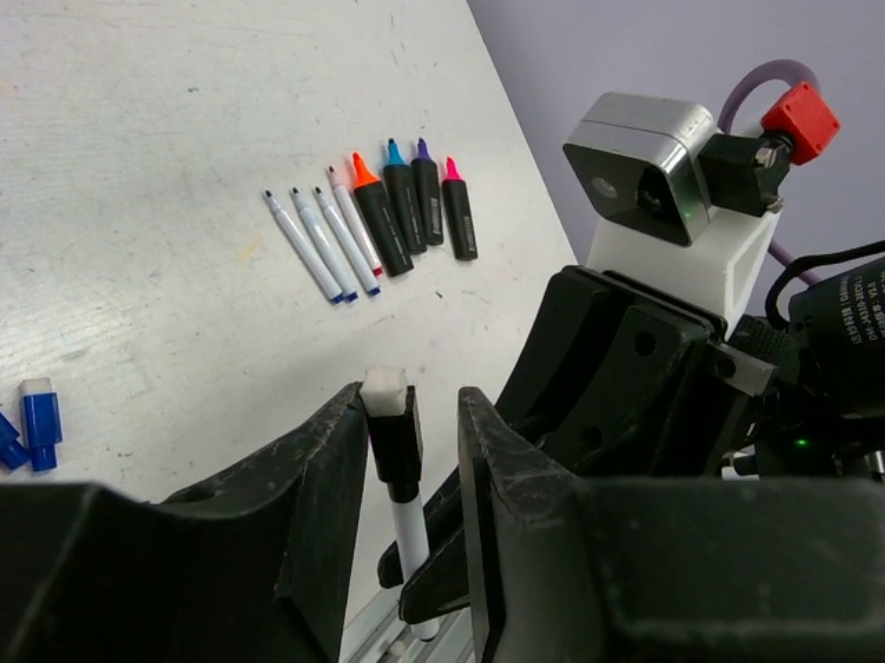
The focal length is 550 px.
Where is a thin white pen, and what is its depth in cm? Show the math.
Location: (364, 272)
Endpoints: (316, 187), (376, 294)
Span in the image = sqrt((376 - 316)^2 + (294 - 187)^2) = 123 px
Actual span ≈ 8.8 cm
Depth = focal length * actual span / span in the image = 550 * 8.8 / 123 = 39.3 cm
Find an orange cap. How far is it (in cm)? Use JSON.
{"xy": [364, 176], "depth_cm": 41.5}
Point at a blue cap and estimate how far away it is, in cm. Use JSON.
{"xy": [394, 159], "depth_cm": 44.8}
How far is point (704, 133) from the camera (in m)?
0.151
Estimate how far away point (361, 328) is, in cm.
39.3
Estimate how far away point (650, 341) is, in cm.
16.5
